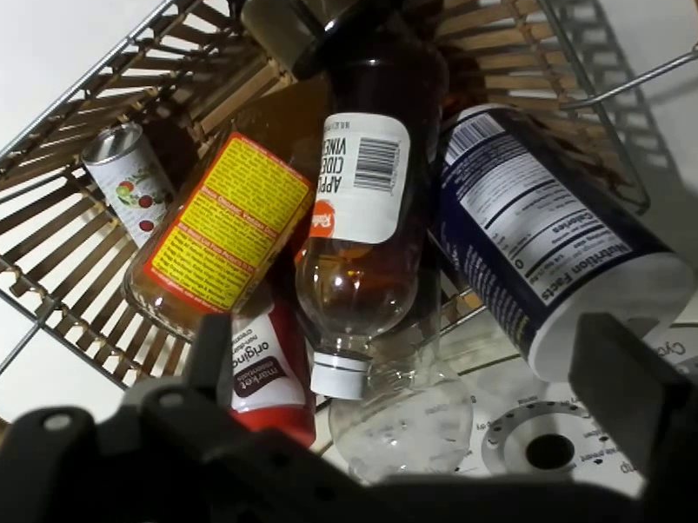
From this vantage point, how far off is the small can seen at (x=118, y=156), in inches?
14.8
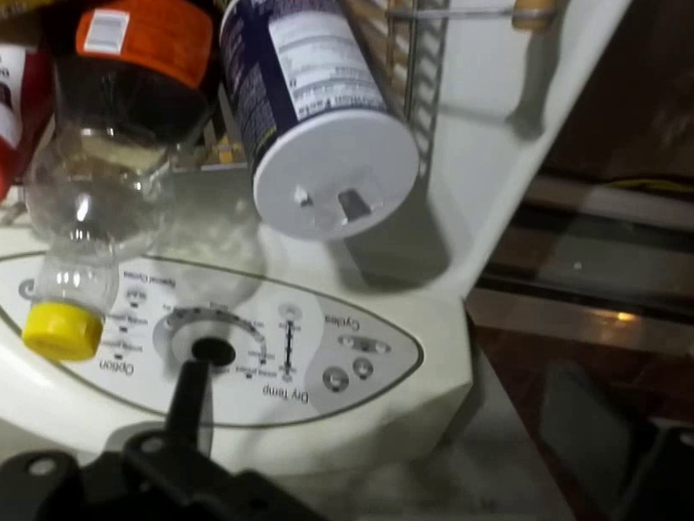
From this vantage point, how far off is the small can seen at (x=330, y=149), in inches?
11.5
